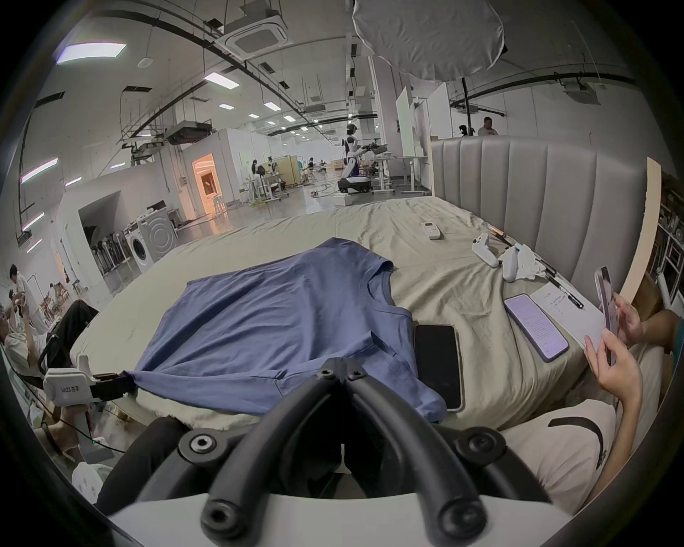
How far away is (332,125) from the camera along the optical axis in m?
5.773

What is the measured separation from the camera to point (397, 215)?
863 millimetres

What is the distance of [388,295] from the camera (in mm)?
408

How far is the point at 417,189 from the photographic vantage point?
145.35 inches

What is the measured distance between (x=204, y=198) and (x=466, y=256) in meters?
8.225

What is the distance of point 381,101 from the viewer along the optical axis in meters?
4.147

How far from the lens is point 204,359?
0.306m

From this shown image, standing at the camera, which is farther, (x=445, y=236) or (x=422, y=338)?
(x=445, y=236)

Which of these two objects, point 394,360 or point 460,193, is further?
point 460,193

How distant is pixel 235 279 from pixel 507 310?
708 mm

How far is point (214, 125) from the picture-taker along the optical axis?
5.068 metres

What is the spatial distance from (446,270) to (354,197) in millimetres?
3572

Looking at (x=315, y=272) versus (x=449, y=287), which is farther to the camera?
(x=315, y=272)

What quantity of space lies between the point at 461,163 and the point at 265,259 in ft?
3.028

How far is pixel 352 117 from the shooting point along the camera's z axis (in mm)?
5546

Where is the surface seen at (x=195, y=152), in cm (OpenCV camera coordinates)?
(-537.6, -442.9, 520.8)

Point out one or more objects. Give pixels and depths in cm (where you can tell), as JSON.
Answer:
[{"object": "padded headboard", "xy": [536, 192]}, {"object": "remote", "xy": [431, 231], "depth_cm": 63.4}, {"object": "shirt", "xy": [259, 326], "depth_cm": 38.1}, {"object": "lit phone", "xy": [536, 328]}, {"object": "black phone", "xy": [437, 364], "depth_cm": 25.6}]

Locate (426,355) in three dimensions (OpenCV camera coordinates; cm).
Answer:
(12.8, 12.4, 27.4)
